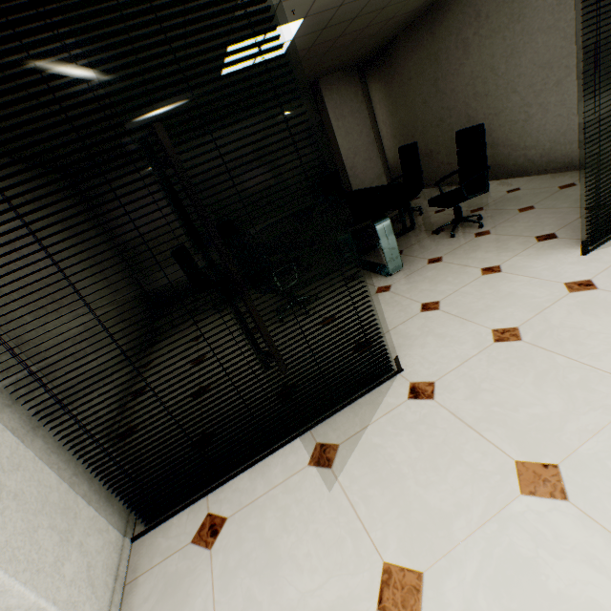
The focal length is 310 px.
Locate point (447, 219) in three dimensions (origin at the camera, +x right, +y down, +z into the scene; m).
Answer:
(2.21, -1.35, 4.77)

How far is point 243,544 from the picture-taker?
1.57 meters

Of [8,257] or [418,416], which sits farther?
[8,257]

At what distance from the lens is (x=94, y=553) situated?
1.57 meters

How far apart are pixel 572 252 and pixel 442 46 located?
4.81m

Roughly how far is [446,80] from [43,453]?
7392mm

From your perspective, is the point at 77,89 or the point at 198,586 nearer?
the point at 198,586

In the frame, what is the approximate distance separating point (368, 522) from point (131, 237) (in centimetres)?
695

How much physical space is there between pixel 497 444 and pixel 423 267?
7.86 ft

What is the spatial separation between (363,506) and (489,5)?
21.4ft

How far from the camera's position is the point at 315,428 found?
6.78 feet

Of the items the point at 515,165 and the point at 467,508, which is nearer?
the point at 467,508

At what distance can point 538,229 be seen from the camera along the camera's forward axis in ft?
10.9

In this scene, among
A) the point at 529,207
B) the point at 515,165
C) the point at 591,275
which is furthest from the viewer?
the point at 515,165

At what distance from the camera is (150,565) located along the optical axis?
5.45 ft

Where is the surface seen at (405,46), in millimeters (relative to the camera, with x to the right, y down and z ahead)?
(1945, -5054, 5957)

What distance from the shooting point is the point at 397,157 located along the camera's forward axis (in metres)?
7.63

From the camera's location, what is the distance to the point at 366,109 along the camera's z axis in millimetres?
7133

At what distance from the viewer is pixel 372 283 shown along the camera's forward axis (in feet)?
12.3

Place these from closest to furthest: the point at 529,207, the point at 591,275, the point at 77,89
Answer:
1. the point at 591,275
2. the point at 77,89
3. the point at 529,207

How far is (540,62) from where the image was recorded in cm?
422

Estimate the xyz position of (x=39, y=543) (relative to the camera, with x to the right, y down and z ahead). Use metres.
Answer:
(-1.16, 1.03, 1.33)

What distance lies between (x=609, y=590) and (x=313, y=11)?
5125 mm
